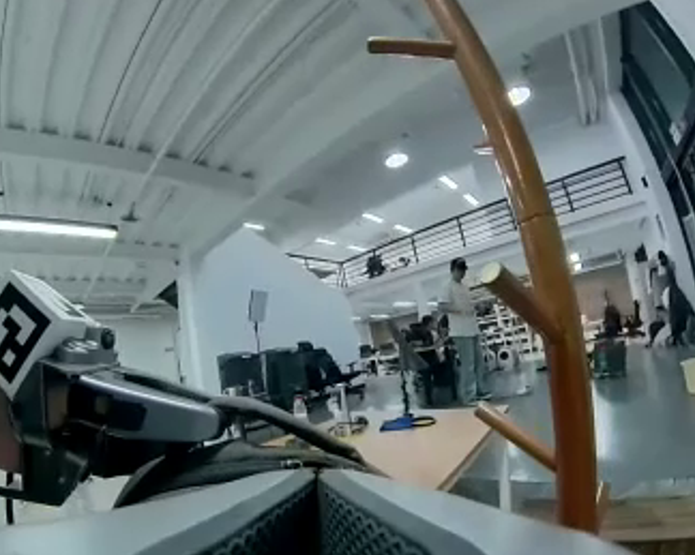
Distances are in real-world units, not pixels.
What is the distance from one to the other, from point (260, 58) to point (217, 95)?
1.314ft

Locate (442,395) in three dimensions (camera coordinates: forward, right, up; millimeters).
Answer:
(3963, 1261, -1514)

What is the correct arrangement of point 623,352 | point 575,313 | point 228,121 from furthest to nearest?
1. point 623,352
2. point 228,121
3. point 575,313

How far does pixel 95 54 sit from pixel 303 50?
1.179 m

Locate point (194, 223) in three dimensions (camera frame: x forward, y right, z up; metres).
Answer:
(3.587, -1.786, 0.661)

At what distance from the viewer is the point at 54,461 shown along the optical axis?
0.520 feet

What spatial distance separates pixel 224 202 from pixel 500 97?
3.355m

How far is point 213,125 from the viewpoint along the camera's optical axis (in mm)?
2203

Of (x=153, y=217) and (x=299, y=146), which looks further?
(x=153, y=217)

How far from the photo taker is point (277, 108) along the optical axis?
220.3cm

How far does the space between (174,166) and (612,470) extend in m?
3.568

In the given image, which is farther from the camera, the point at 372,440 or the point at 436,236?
the point at 436,236

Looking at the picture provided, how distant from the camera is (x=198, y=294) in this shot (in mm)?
3875

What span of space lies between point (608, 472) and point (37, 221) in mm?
4314

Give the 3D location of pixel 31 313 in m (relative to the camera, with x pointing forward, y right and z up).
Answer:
(0.162, -0.212, -0.018)

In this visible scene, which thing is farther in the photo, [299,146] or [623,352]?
[623,352]

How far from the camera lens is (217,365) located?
3.825m

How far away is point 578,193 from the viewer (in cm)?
571.0

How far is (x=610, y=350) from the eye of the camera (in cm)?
319.9

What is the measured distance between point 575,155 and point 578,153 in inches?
2.43

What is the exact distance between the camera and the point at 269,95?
6.769 feet

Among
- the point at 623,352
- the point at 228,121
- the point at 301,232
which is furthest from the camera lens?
the point at 301,232

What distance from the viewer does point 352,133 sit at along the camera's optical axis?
2308 mm
